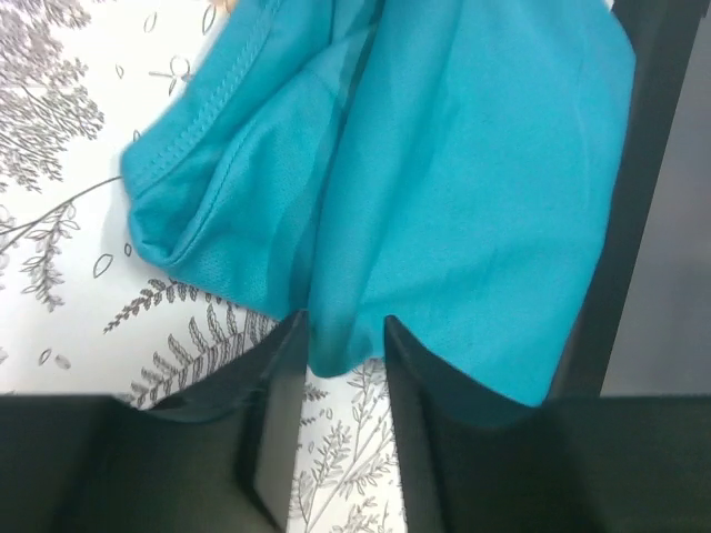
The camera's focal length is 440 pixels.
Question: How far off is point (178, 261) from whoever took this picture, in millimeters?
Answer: 140 mm

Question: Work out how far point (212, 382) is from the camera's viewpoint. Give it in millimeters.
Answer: 87 mm

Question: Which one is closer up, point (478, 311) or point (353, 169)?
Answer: point (353, 169)

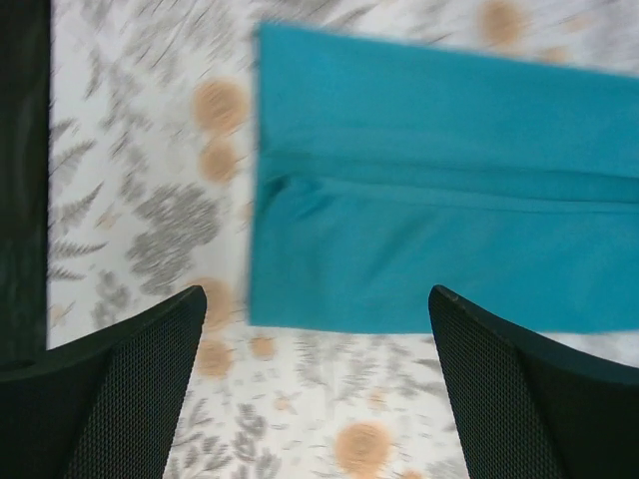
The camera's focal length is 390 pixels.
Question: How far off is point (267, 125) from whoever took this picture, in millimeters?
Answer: 293 mm

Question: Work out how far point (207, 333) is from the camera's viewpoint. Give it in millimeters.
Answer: 294 mm

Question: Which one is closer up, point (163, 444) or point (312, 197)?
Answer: point (163, 444)

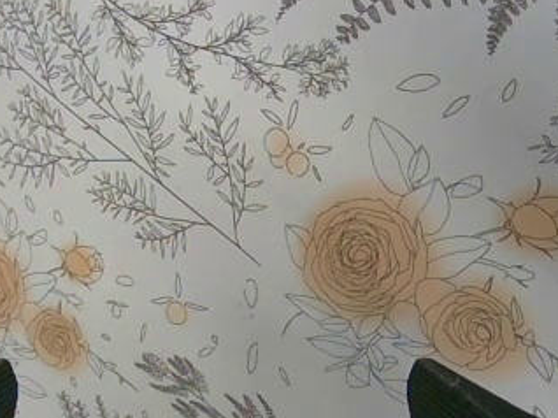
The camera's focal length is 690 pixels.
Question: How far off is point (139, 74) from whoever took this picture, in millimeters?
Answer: 255 mm

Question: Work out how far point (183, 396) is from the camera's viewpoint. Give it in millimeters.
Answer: 266 mm

